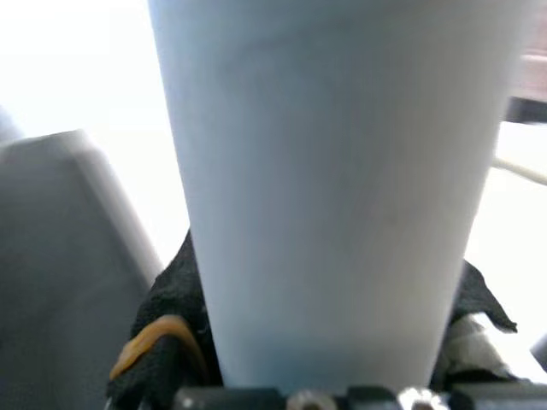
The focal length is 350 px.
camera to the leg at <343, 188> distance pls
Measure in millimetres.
52 mm
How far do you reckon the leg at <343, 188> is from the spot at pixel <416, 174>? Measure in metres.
0.011 m
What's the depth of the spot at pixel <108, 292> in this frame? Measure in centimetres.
20.2 cm
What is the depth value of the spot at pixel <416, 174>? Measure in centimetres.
5.2 cm
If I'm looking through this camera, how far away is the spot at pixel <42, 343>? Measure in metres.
0.175 m
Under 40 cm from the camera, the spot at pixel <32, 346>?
yes
